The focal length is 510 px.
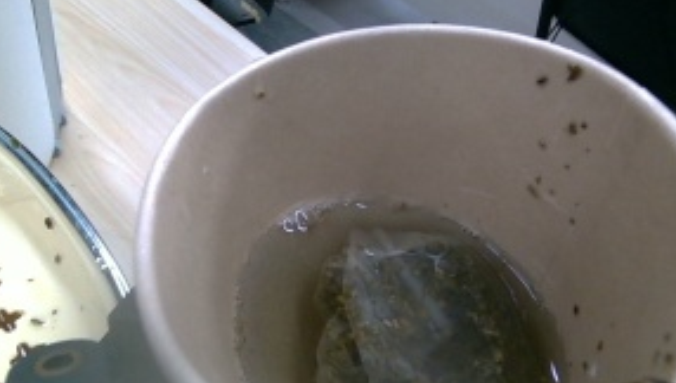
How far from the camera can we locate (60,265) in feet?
0.46

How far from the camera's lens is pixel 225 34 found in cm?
45.1

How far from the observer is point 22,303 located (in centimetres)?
13.8

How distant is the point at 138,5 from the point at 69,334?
382 millimetres

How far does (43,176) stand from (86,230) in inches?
0.90

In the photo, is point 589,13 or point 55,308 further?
point 589,13

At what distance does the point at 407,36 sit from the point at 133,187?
9.96 inches

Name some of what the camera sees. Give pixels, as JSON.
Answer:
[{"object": "paper cup", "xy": [438, 258]}, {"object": "wet tea bag", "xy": [421, 353]}]

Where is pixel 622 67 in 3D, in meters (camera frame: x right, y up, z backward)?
(0.416, 0.181, -0.746)

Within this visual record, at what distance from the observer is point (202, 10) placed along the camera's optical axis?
46.7cm

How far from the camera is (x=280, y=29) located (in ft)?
5.80

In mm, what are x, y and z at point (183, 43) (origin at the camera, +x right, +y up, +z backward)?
(-125, 119, -426)

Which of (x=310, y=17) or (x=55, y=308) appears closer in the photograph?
(x=55, y=308)

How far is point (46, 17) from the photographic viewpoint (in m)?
0.27

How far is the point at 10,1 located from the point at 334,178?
7.95 inches

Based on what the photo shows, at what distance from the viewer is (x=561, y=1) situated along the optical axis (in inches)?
30.98

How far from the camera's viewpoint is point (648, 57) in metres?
0.70

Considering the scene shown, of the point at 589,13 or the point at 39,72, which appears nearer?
the point at 39,72
